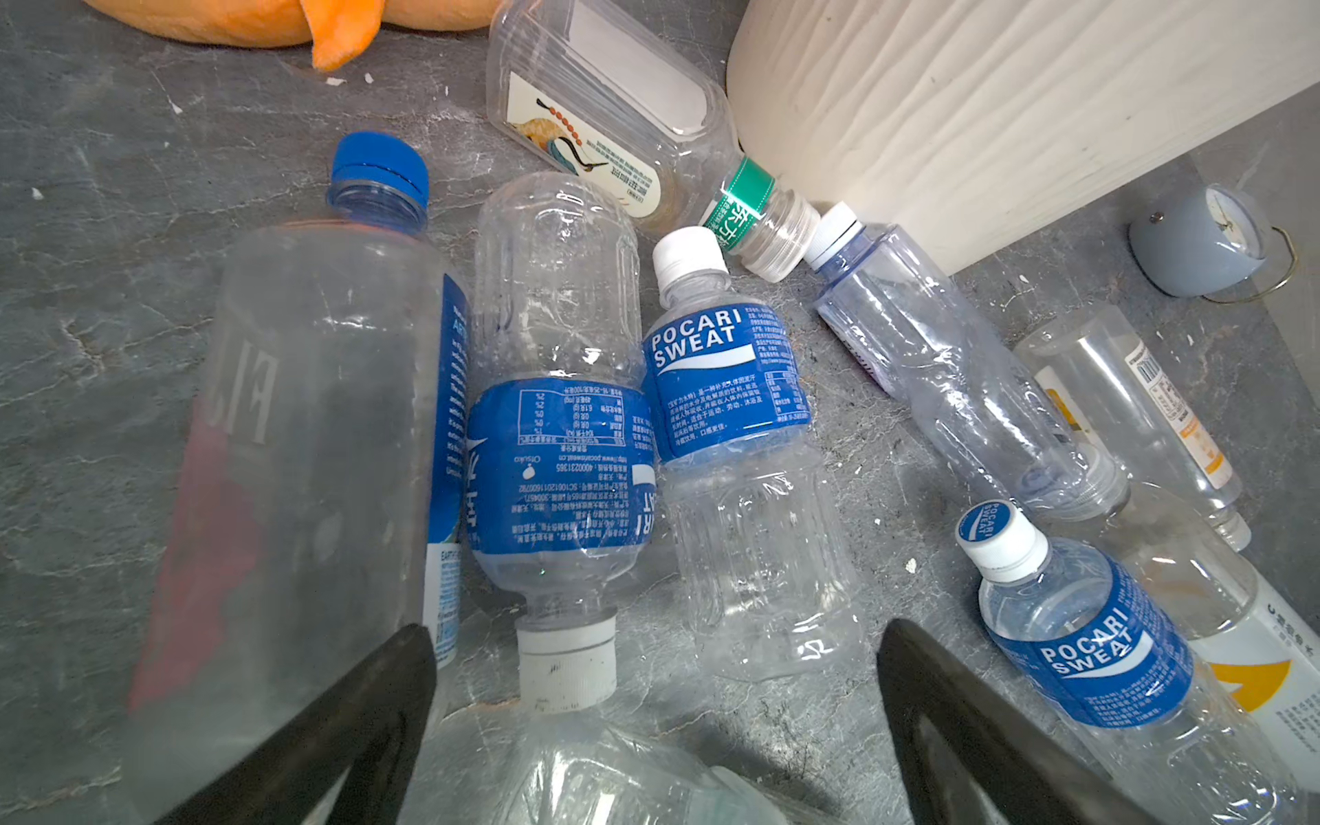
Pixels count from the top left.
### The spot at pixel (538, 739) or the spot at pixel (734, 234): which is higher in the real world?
the spot at pixel (734, 234)

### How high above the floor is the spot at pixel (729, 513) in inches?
2.1 inches

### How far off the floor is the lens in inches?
7.8 inches

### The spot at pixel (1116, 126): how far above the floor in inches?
4.9 inches

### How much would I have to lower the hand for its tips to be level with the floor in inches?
3.9 inches

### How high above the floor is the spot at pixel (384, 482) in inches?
2.4 inches

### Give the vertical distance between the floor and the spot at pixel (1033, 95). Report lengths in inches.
4.6 inches

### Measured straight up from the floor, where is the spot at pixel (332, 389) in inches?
2.4 inches

